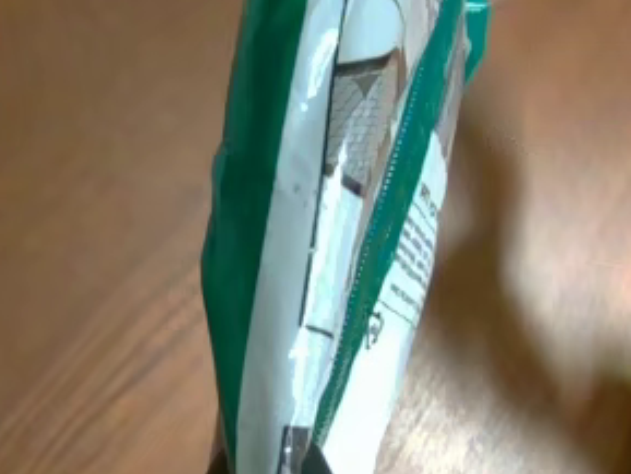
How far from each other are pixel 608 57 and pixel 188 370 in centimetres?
41.6

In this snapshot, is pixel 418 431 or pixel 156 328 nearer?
pixel 156 328

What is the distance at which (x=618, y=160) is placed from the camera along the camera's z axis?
54.6 cm

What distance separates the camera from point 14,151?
302 mm

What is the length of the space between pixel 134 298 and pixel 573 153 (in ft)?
1.122

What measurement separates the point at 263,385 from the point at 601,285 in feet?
1.588

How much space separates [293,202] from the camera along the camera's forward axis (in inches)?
3.14

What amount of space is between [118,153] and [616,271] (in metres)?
0.373

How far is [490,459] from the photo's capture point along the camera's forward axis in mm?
431

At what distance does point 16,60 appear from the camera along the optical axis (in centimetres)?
30.9

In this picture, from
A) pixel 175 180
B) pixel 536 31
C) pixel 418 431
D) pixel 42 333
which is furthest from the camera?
pixel 536 31

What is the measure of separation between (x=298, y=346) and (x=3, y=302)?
0.249m

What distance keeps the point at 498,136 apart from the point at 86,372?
30.6 centimetres

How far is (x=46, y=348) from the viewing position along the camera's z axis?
298mm

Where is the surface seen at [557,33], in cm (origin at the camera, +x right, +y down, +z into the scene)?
(17.7, -14.9, 52.8)

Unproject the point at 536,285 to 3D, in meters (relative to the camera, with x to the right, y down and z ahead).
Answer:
(0.144, 0.032, 0.476)

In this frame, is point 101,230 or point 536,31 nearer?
point 101,230

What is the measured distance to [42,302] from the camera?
300 mm

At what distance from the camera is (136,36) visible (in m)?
0.343

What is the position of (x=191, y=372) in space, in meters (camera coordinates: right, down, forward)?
(-0.059, 0.064, 0.333)

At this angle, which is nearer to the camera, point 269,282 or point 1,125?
point 269,282

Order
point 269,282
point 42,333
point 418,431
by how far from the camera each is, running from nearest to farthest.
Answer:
point 269,282, point 42,333, point 418,431

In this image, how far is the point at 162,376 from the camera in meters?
0.325
